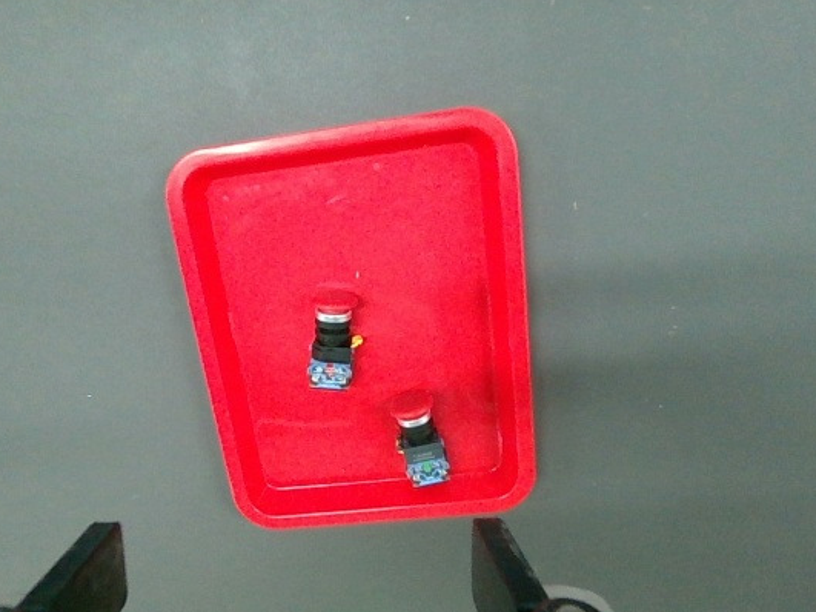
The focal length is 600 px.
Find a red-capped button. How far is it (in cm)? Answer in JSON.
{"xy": [411, 405], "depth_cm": 50.5}
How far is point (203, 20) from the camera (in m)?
0.44
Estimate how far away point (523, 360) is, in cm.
47.9
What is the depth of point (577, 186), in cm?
45.4
